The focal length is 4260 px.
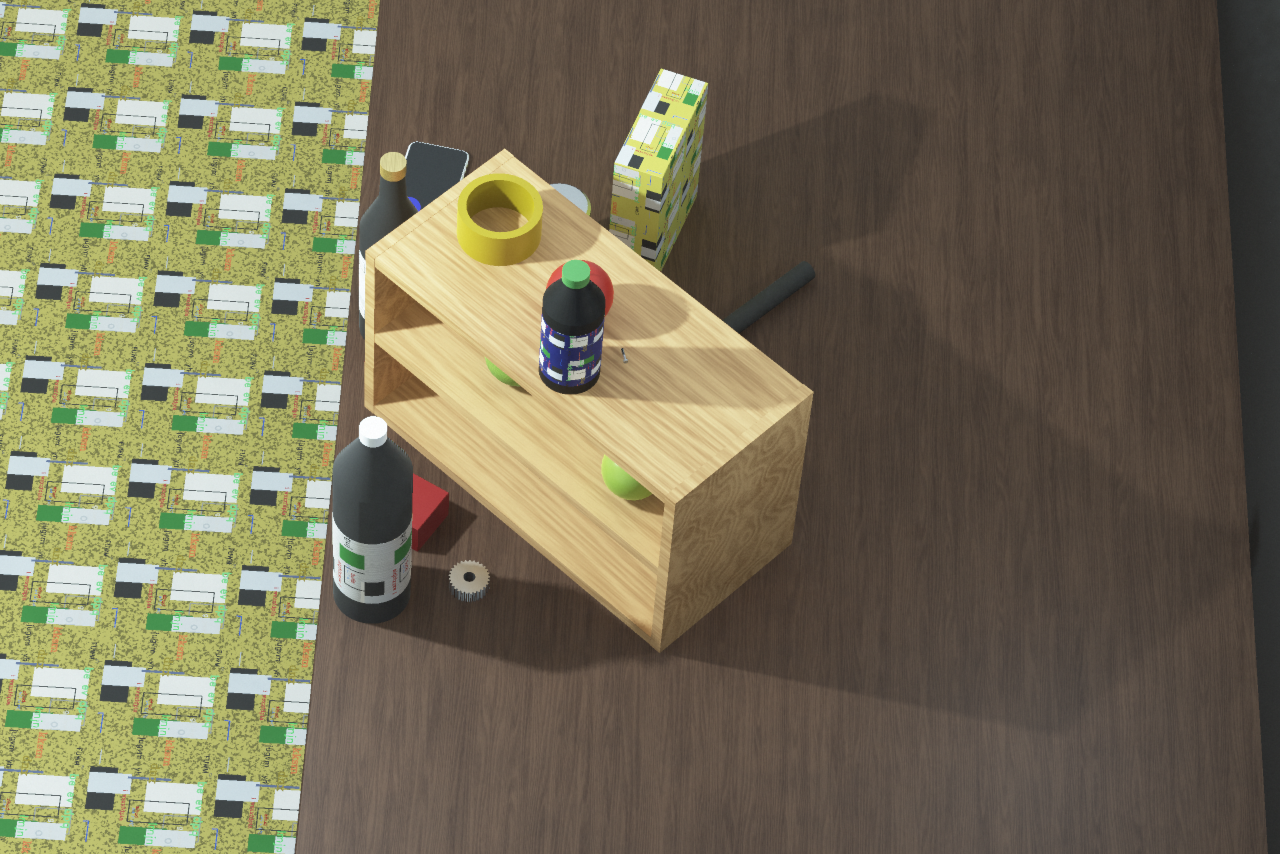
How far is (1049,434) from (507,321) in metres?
0.71

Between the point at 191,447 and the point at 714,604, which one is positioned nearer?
the point at 714,604

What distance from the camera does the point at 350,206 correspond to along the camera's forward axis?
6322mm

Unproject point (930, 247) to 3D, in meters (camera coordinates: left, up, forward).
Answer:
(-0.354, 0.219, 5.188)

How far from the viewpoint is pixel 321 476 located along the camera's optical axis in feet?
19.76

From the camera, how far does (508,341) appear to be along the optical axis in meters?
4.70

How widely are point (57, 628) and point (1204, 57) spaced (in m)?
1.75

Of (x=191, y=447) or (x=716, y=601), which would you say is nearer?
(x=716, y=601)

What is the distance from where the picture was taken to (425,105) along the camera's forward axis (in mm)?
5280

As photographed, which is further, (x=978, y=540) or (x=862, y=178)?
(x=862, y=178)

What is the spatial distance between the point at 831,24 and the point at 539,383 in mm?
935

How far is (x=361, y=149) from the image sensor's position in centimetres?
638.9

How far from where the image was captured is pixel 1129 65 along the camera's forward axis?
538.5cm

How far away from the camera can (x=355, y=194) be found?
6.34 m

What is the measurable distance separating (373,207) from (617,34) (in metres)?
0.61

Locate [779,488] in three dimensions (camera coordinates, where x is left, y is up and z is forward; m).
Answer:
(-0.157, -0.069, 4.778)

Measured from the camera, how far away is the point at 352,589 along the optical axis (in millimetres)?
4766

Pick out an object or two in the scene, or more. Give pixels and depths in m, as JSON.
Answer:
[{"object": "bottle", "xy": [572, 331], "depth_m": 4.571}]
